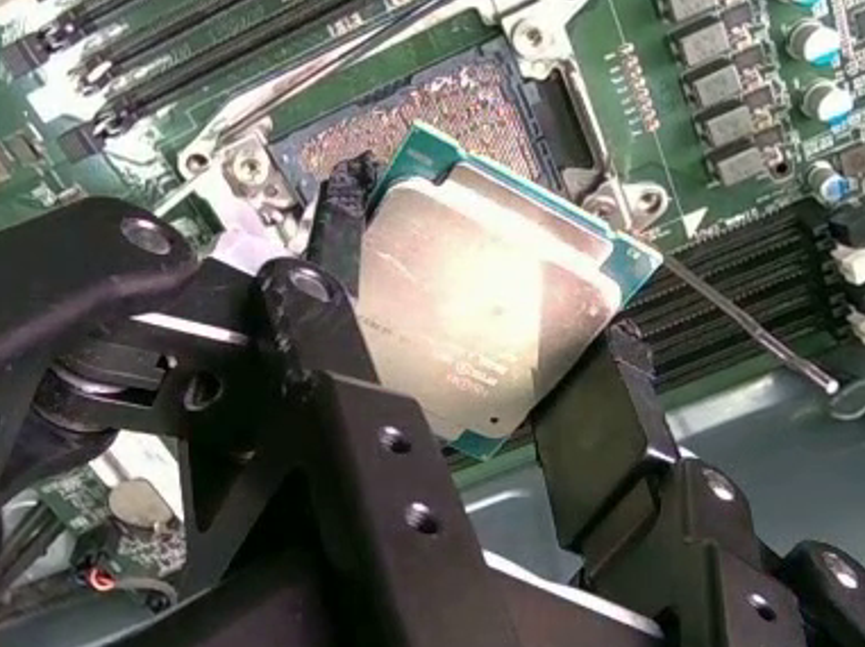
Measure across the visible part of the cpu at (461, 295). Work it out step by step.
Physical size ≈ 3.9 cm
Edge pixels: (364, 239), (575, 360)
Apparent size = √((575 − 364)² + (360 − 239)²) = 243 px
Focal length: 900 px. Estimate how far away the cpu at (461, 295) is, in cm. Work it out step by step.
Distance = focal length × physical size ÷ apparent size = 900 × 3.9 ÷ 243 = 14.4 cm
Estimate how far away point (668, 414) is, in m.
0.254
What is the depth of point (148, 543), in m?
0.273
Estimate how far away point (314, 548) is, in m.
0.083
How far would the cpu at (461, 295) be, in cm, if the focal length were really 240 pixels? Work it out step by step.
Distance = focal length × physical size ÷ apparent size = 240 × 3.9 ÷ 243 = 3.9 cm
